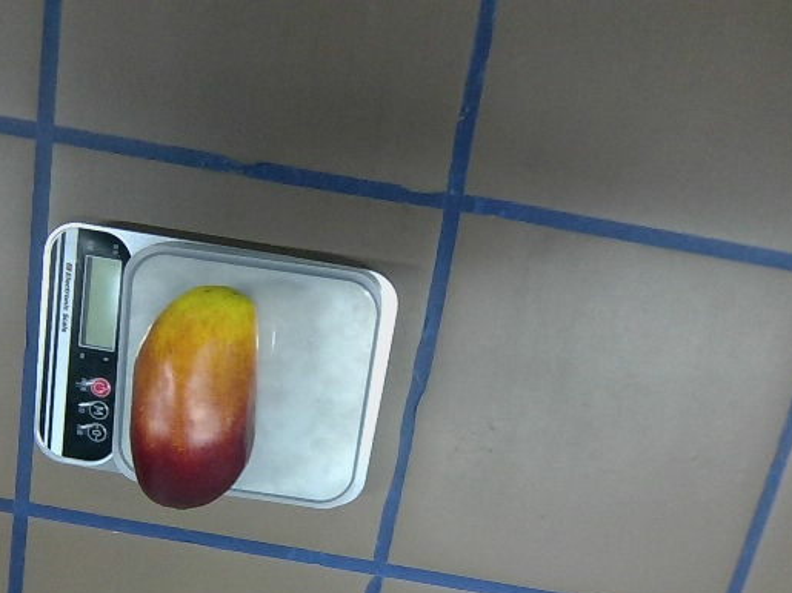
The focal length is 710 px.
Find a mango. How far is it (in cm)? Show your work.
Location: (193, 410)
Opposite edges: (188, 508), (199, 287)
Span in pixels = sqrt((199 - 188)^2 + (508 - 287)^2) = 221 px
Physical span ≈ 12.0 cm
Depth = focal length * physical span / span in pixels = 710 * 12.0 / 221 = 38.6 cm
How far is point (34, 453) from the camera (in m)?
0.466
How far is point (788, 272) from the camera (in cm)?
42.7
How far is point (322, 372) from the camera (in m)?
0.413
